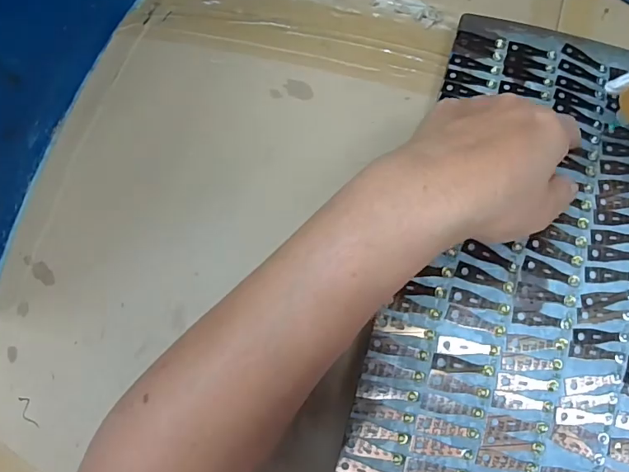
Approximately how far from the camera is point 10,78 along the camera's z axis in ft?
1.04

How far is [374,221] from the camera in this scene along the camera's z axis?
18.5cm

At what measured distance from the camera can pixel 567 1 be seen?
1.155ft

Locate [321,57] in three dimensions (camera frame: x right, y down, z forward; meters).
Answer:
(0.002, -0.131, 0.359)

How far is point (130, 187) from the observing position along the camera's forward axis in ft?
1.16

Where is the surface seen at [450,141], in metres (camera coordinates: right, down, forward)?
(0.056, -0.040, 0.205)

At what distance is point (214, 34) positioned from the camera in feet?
1.25

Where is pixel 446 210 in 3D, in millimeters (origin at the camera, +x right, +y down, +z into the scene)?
(49, -10, 185)

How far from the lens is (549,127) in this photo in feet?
0.69

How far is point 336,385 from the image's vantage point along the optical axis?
0.962ft

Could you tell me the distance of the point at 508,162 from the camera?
19.5 cm

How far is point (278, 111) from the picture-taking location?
0.35 metres
